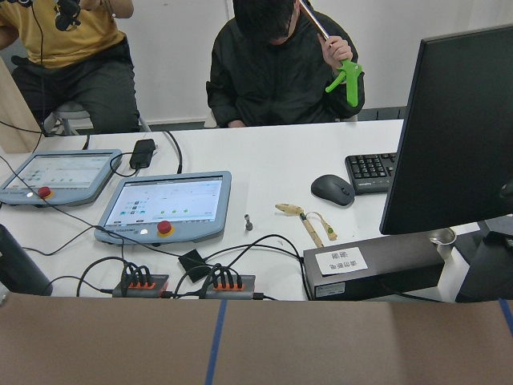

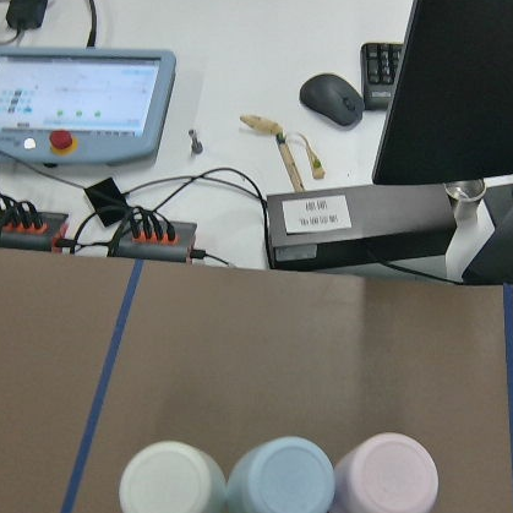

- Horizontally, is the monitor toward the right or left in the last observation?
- Left
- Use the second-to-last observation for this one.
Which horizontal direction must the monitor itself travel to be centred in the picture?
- Left
